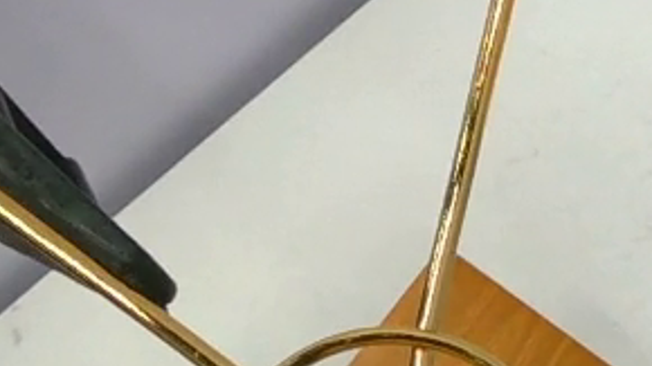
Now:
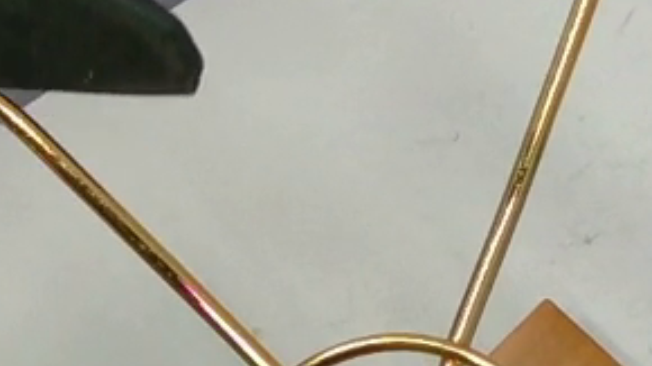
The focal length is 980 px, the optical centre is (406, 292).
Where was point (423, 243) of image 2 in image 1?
[511, 251]
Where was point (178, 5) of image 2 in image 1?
[290, 69]
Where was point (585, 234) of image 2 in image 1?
out of view
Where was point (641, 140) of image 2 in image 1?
out of view
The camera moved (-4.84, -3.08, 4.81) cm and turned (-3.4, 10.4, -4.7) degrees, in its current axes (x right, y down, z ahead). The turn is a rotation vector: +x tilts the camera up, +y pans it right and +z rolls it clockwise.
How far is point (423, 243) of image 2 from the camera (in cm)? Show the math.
Same point in image 1: (511, 251)
Lens distortion: small
Without the rotation = (511, 251) rotated by (3.4, -10.4, 4.7) degrees = (338, 194)
Parallax in x = 338 - 423 = -85 px
Pixels from centre = 338 - 406 = -68 px
Depth = (focal length × move right - pixels from centre × move ahead) / parallax = (980 × (-4.84) - (-68) × 4.81) / (-85) = (-4743.2 - (-327.08)) / (-85) = -4416.12 / (-85) = 52.0 cm
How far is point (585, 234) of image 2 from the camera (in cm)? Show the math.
Same point in image 1: out of view, so can't triangulate
Depth ≈ 50.5 cm
